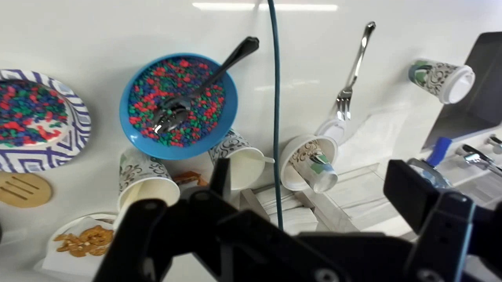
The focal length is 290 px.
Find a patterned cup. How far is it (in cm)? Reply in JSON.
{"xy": [234, 148], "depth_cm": 46.7}
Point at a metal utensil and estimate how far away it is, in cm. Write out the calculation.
Position in the image: (344, 97)
Edge pixels: (340, 120), (366, 24)
Size in the image = √((366 − 340)² + (120 − 24)²) = 99 px
Physical size ≈ 21.8 cm
Distance from the camera = focal length × physical size ÷ size in the image = 290 × 21.8 ÷ 99 = 63.9 cm
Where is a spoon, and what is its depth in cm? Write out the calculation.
Position in the image: (171, 114)
Edge pixels: (153, 127), (259, 43)
Size in the image = √((259 − 153)² + (127 − 43)²) = 135 px
Physical size ≈ 20.9 cm
Distance from the camera = focal length × physical size ÷ size in the image = 290 × 20.9 ÷ 135 = 44.9 cm
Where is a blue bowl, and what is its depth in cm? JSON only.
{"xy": [152, 148], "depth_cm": 45.1}
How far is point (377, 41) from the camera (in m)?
0.621
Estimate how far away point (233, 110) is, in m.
0.476
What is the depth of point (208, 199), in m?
0.113
